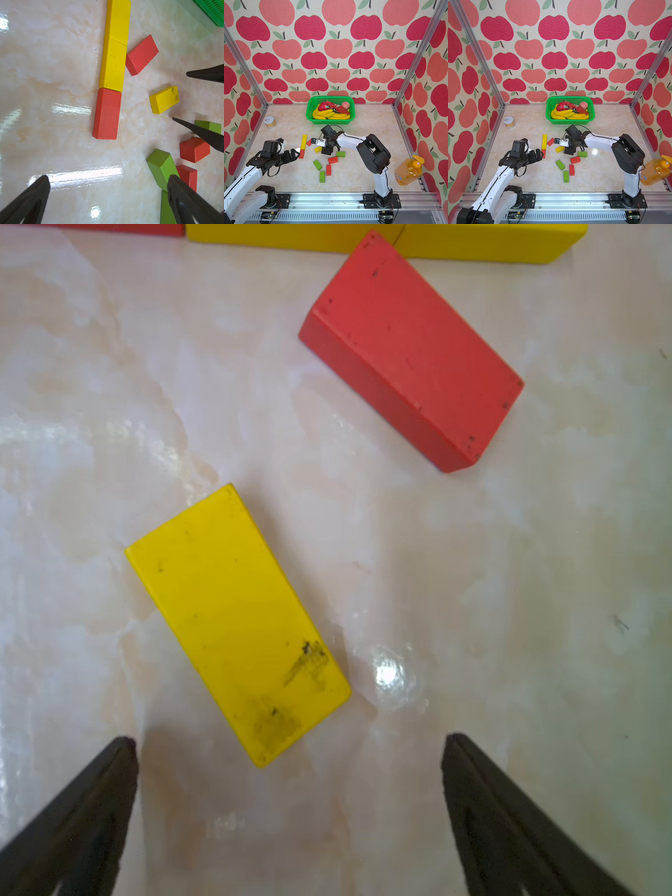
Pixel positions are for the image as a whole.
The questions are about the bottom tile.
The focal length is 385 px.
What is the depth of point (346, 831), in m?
0.117
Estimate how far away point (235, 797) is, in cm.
11.0
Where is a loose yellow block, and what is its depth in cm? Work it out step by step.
Pixel: (239, 618)
Opposite edges: (176, 516), (309, 730)
Apparent span = √((309 - 176)² + (730 - 516)²) = 252 px
True span ≈ 5.8 cm
Depth = focal length × true span / apparent span = 385 × 5.8 / 252 = 8.9 cm
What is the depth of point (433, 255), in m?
0.124
